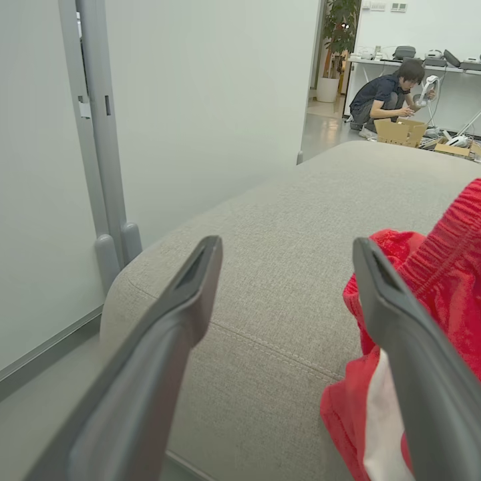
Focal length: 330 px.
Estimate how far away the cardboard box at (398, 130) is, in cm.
231.0
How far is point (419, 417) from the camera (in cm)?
6.2
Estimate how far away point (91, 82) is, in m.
0.549
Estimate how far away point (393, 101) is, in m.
2.652
